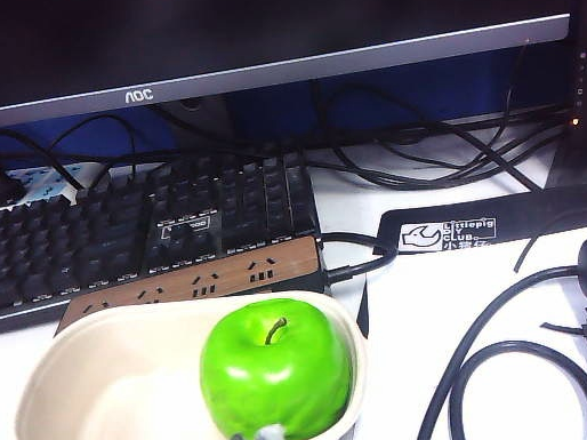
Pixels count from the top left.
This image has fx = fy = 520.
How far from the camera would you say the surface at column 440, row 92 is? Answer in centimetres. 55 centimetres
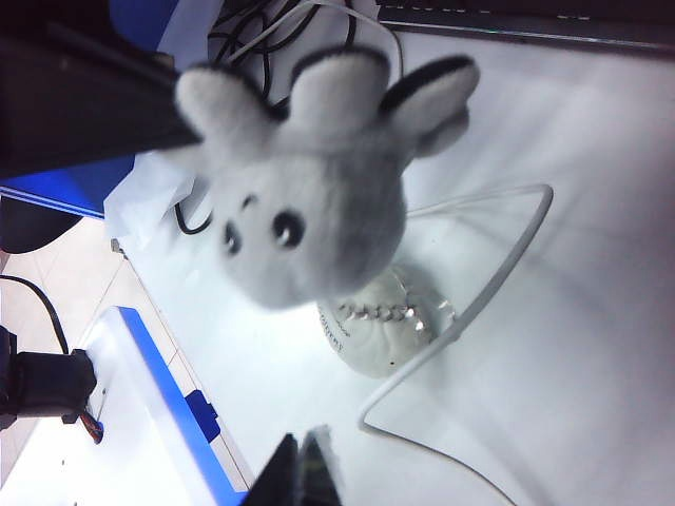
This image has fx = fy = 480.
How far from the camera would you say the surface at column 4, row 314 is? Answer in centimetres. 272 centimetres
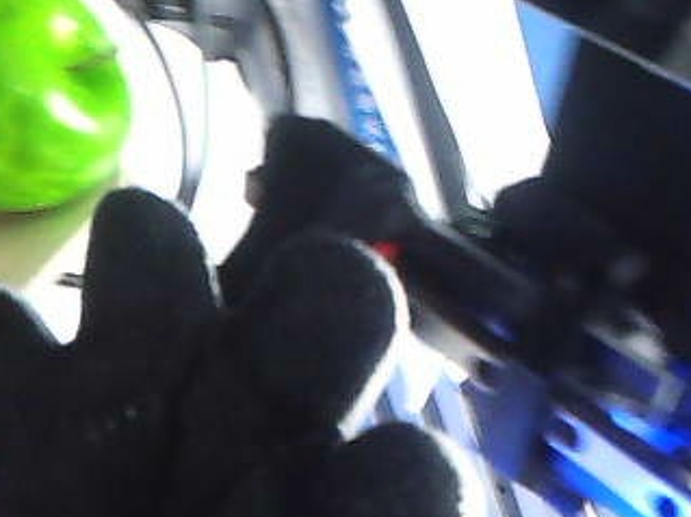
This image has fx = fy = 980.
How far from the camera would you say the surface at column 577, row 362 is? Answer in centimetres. 18 centimetres
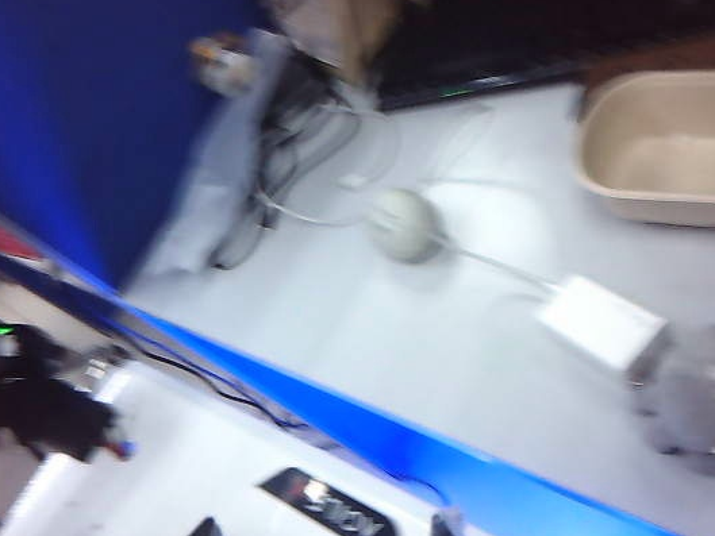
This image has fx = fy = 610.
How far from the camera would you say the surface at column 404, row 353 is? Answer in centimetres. 48 centimetres
